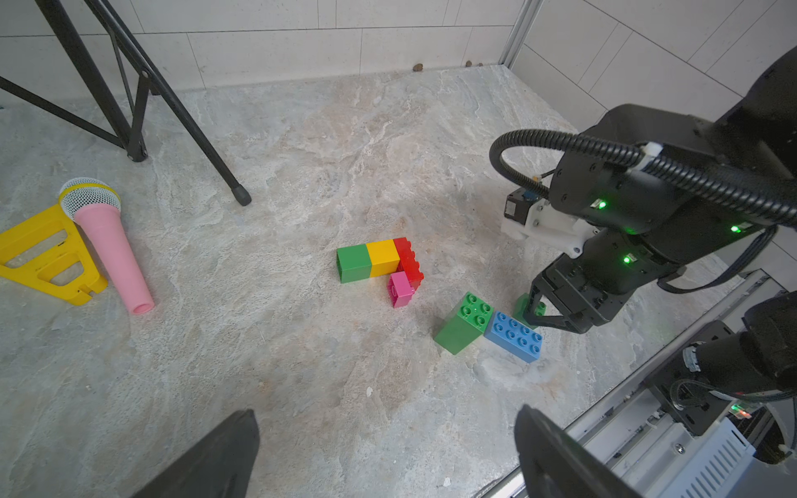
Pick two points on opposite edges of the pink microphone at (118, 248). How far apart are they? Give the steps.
Actual size ≈ 15.9 cm
Edge pixels: (74, 179), (152, 299)
Size in pixels = √((152 - 74)² + (299 - 179)²) = 143 px
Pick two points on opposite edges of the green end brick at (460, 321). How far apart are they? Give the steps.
Actual size ≈ 3.5 cm
Edge pixels: (450, 313), (478, 336)
Size in pixels = √((478 - 450)² + (336 - 313)²) = 36 px
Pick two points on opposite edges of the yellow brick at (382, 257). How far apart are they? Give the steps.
Actual size ≈ 4.0 cm
Edge pixels: (380, 242), (385, 274)
Size in pixels = √((385 - 380)² + (274 - 242)²) = 32 px
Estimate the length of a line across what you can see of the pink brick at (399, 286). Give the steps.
Actual size ≈ 3.9 cm
Edge pixels: (394, 272), (406, 304)
Size in pixels = √((406 - 394)² + (304 - 272)²) = 34 px
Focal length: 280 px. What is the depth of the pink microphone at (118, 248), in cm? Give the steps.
Distance from the camera = focal length · actual size / size in pixels = 280 · 15.9 / 143 = 31.1 cm
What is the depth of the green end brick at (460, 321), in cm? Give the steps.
Distance from the camera = focal length · actual size / size in pixels = 280 · 3.5 / 36 = 27.2 cm
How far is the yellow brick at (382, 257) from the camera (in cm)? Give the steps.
Distance from the camera = focal length · actual size / size in pixels = 280 · 4.0 / 32 = 35.0 cm
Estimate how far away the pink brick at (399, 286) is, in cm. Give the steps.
Distance from the camera = focal length · actual size / size in pixels = 280 · 3.9 / 34 = 32.1 cm
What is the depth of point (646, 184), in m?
0.19
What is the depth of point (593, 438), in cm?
30.7
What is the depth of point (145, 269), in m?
0.32
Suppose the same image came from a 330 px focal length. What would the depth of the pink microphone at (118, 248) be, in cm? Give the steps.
Distance from the camera = focal length · actual size / size in pixels = 330 · 15.9 / 143 = 36.7 cm
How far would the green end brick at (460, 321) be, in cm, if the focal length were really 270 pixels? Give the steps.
Distance from the camera = focal length · actual size / size in pixels = 270 · 3.5 / 36 = 26.2 cm
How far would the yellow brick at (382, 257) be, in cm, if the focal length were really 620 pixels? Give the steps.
Distance from the camera = focal length · actual size / size in pixels = 620 · 4.0 / 32 = 77.5 cm
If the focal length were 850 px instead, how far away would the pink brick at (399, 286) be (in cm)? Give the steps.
Distance from the camera = focal length · actual size / size in pixels = 850 · 3.9 / 34 = 97.5 cm
